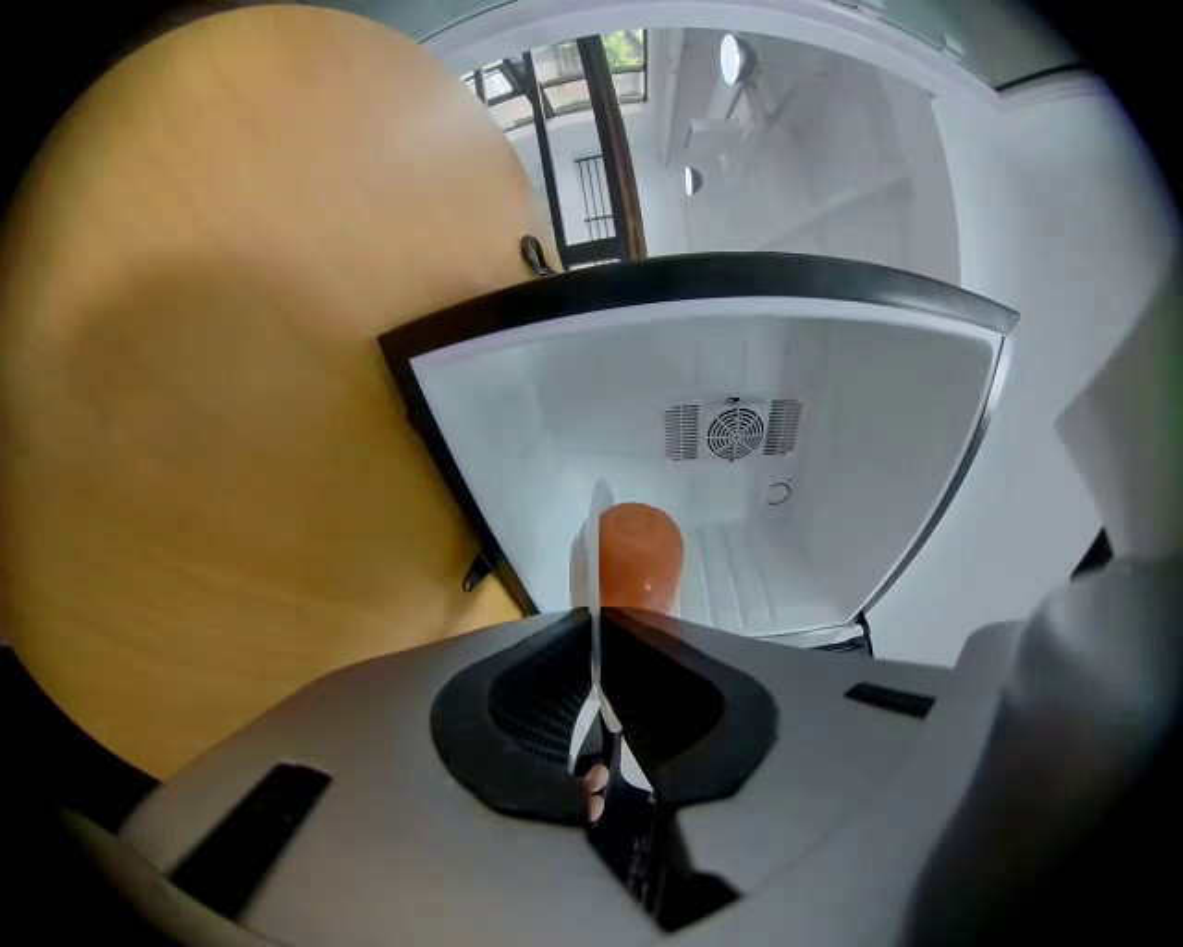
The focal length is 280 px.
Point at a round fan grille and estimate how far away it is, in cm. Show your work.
Position in the image: (734, 431)
Edges: (714, 454), (756, 412)
Apparent size = √((756 − 714)² + (454 − 412)²) = 59 px
Physical size ≈ 8.3 cm
Distance from the camera = focal length × physical size ÷ apparent size = 280 × 8.3 ÷ 59 = 39.4 cm
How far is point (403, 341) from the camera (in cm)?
14.0
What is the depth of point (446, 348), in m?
0.142
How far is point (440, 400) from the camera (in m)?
0.168
